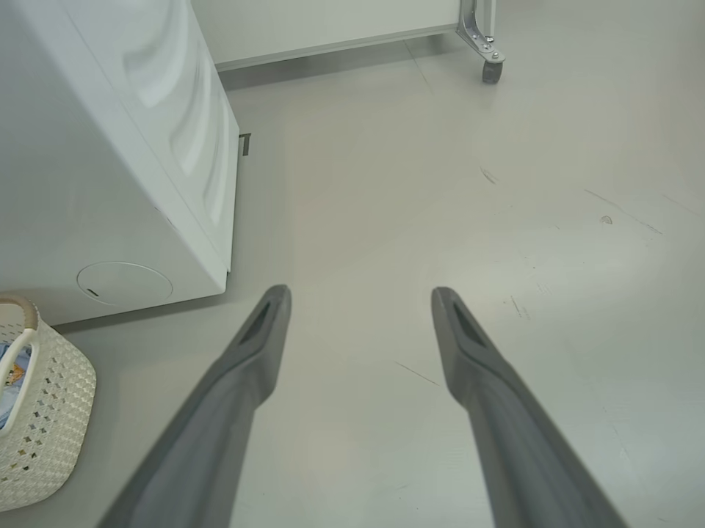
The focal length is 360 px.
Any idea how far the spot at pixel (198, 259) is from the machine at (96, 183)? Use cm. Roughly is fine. about 15 cm
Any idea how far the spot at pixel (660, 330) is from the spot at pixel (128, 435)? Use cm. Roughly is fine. about 71 cm
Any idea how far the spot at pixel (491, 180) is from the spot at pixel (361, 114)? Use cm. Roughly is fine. about 35 cm
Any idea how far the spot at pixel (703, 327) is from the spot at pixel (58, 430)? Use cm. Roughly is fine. about 82 cm
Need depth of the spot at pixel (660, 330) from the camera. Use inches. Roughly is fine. about 19 in
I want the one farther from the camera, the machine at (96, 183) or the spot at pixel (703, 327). the spot at pixel (703, 327)
